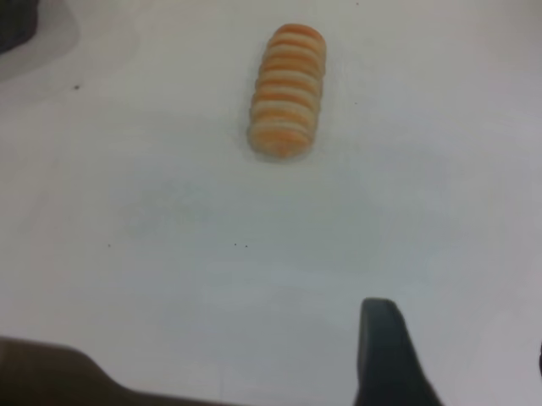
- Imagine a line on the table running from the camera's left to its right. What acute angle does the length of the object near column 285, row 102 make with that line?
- Roughly 81°.
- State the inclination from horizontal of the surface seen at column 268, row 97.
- Roughly 21°.
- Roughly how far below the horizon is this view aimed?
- Roughly 64°.
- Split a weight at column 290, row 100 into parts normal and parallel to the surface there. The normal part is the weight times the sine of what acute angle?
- Roughly 86°.
